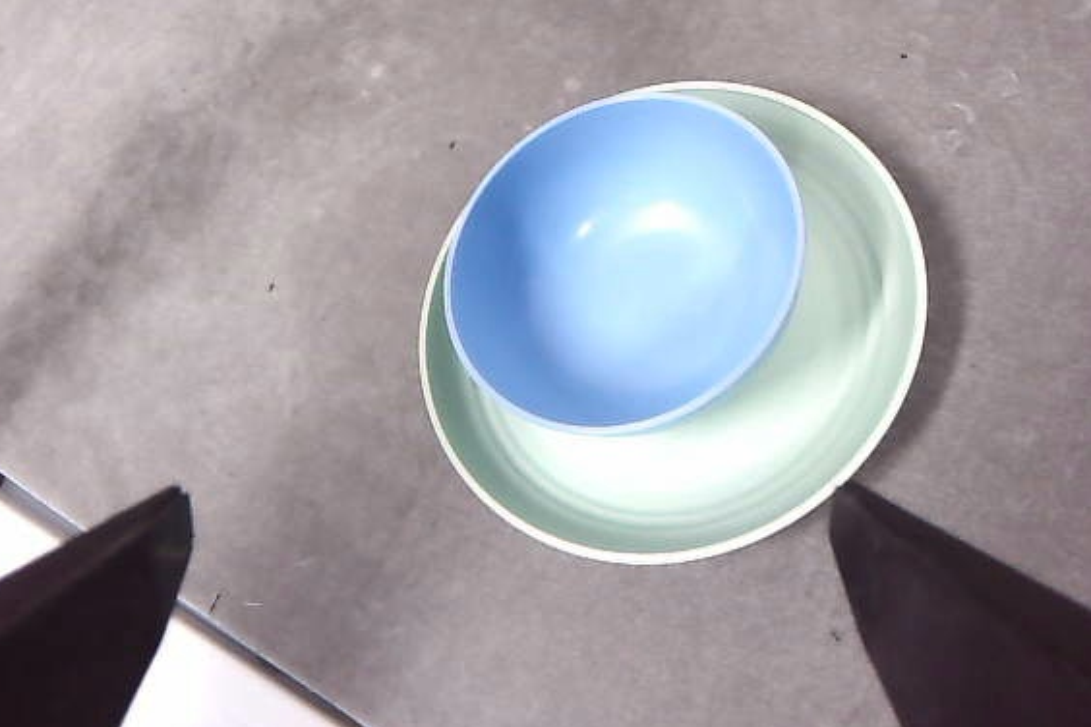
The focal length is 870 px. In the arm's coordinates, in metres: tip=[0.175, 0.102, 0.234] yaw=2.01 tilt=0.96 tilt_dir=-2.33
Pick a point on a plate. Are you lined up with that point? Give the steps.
Plate: at (844, 364)
Where the gripper would land if it went straight down: (801, 668)
Offset right in the image ≈ 0.032 m
Offset up in the image ≈ 0.101 m
Image right, in the arm's axes = (cos(yaw), sin(yaw)) = (cos(2.01), sin(2.01)) = (-0.425, 0.905)
Image up, in the arm's axes = (-sin(yaw), cos(yaw)) = (-0.905, -0.425)
Move = offset right * image right + offset up * image up = 0.032 * (-0.425, 0.905) + 0.101 * (-0.905, -0.425) = (-0.105, -0.014) m
Target = tip + move = (0.175, 0.102) + (-0.105, -0.014) = (0.070, 0.088) m
Length of the move = sqrt((-0.105)^2 + (-0.014)^2) = 0.106 m
Lined up (within 0.02 m)? 0.106 >= 0.02, so no
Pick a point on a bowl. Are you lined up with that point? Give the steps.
Bowl: at (621, 263)
Where the gripper would land if it went straight down: (801, 668)
Offset right in the image ≈ -0.048 m
Offset up in the image ≈ 0.162 m
Image right, in the arm's axes = (cos(yaw), sin(yaw)) = (cos(2.01), sin(2.01)) = (-0.425, 0.905)
Image up, in the arm's axes = (-sin(yaw), cos(yaw)) = (-0.905, -0.425)
Move = offset right * image right + offset up * image up = -0.048 * (-0.425, 0.905) + 0.162 * (-0.905, -0.425) = (-0.126, -0.112) m
Target = tip + move = (0.175, 0.102) + (-0.126, -0.112) = (0.049, -0.010) m
Length of the move = sqrt((-0.126)^2 + (-0.112)^2) = 0.169 m
Lined up (within 0.02 m)? 0.169 >= 0.02, so no
